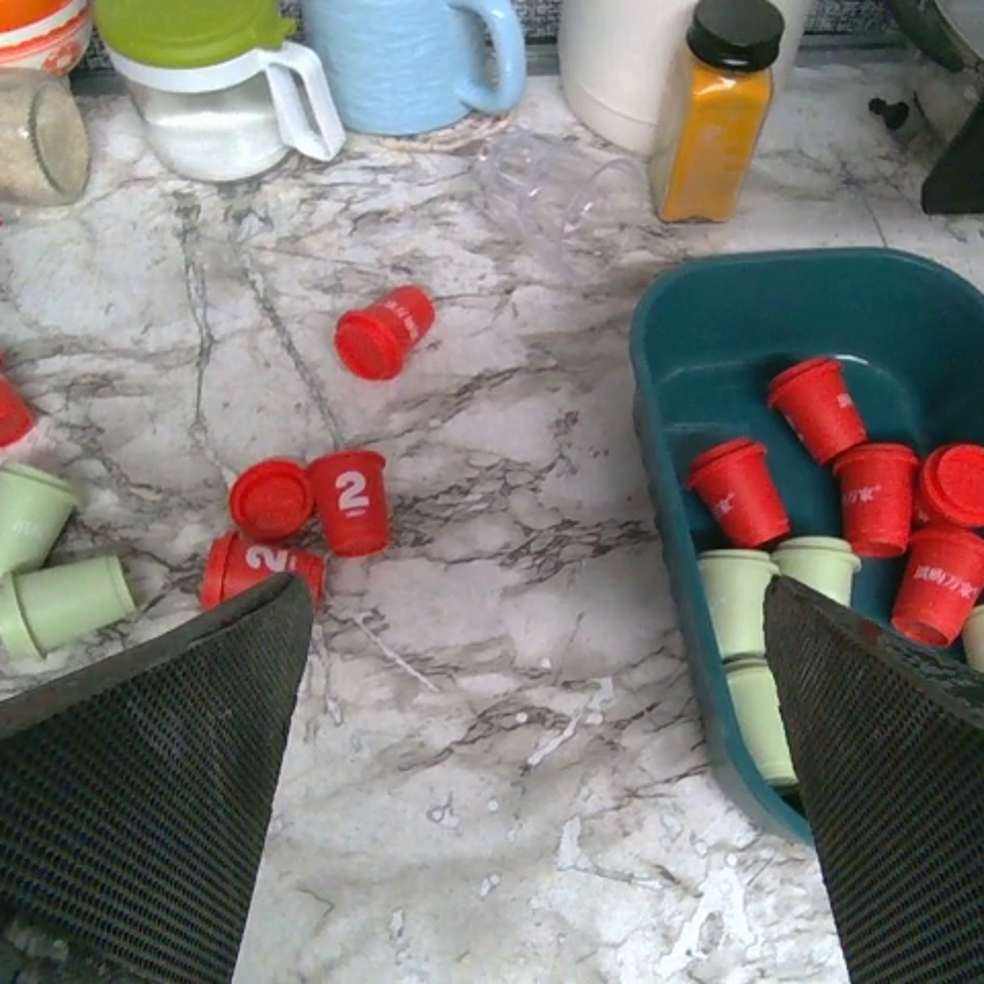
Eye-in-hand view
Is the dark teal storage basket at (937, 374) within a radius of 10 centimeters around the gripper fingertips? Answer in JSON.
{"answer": false}
